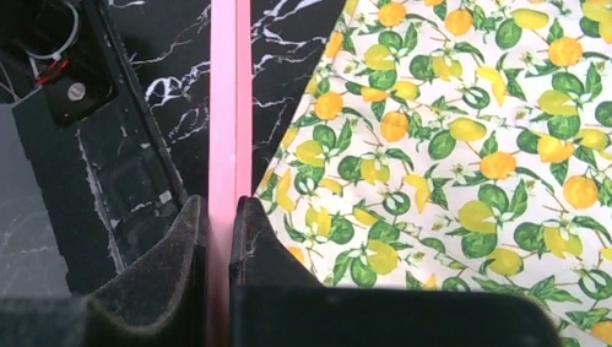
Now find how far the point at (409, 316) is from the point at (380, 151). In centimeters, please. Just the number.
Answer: 38
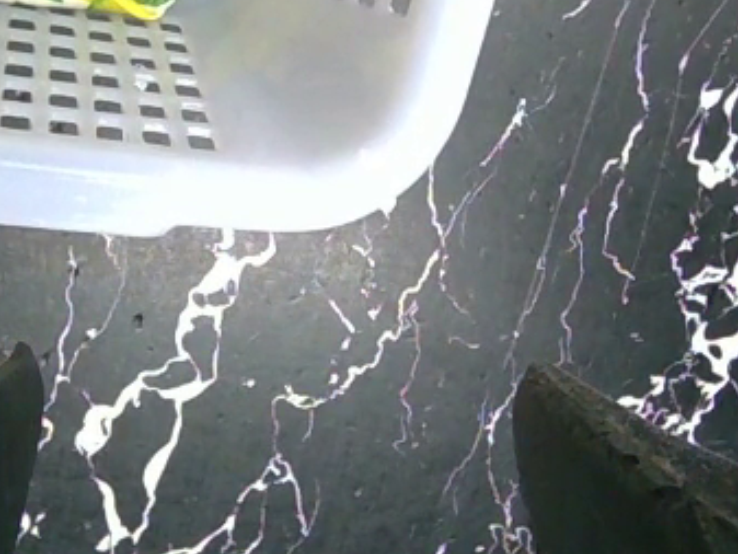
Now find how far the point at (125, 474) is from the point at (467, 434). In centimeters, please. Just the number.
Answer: 14
